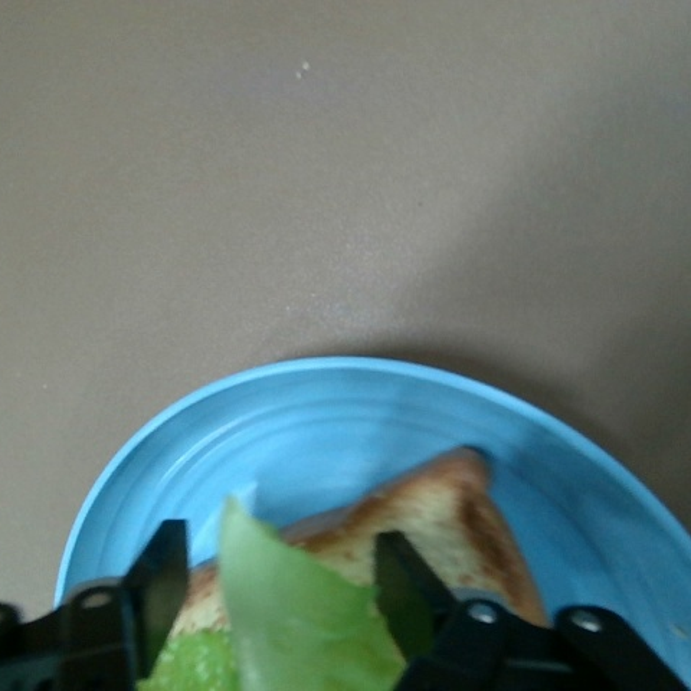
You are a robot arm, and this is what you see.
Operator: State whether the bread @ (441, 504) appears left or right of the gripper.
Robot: Right.
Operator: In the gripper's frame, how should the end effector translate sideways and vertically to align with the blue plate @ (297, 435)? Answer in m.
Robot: Right 0.002 m, up 0.032 m.
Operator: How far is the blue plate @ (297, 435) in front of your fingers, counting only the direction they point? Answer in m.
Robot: About 0.011 m.
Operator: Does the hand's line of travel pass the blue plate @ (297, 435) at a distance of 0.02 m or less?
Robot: No.
